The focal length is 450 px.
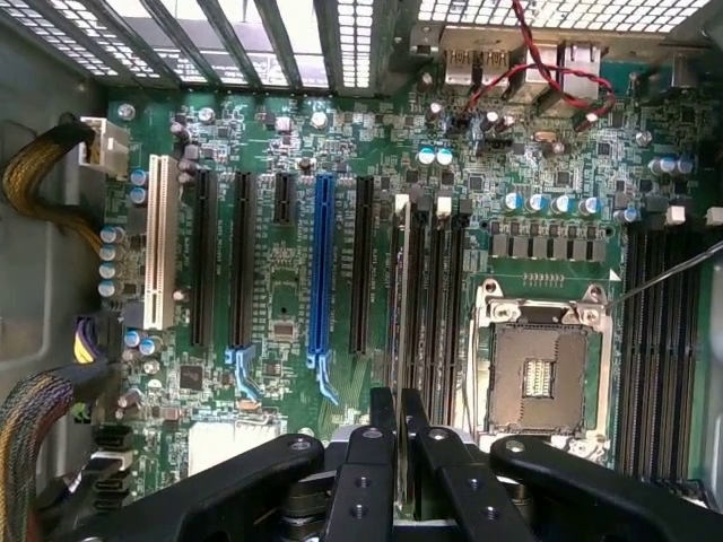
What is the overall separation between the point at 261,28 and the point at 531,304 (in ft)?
0.59

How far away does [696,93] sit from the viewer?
233mm

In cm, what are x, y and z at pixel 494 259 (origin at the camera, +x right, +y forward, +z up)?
(7.0, 23.4, 0.9)

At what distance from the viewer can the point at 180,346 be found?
0.23 metres

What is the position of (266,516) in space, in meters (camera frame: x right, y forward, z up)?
(-0.020, 0.095, -0.052)

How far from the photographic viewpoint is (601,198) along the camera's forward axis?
233 millimetres

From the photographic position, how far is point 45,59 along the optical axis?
0.20 meters

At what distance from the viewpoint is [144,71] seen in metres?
0.21

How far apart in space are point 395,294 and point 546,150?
0.11 metres

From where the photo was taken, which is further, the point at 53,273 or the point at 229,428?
the point at 229,428

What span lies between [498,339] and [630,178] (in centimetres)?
11.1

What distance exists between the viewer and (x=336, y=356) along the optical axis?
235 mm

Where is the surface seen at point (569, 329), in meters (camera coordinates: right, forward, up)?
(0.110, 0.233, -0.028)

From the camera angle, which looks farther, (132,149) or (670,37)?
(132,149)

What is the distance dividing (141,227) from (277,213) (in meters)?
0.07

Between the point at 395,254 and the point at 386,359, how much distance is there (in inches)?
2.18

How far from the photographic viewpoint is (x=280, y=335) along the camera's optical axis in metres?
0.23

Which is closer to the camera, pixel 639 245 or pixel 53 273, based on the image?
pixel 53 273

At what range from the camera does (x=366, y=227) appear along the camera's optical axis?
0.739ft

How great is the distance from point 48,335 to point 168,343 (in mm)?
54

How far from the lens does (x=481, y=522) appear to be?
73 millimetres
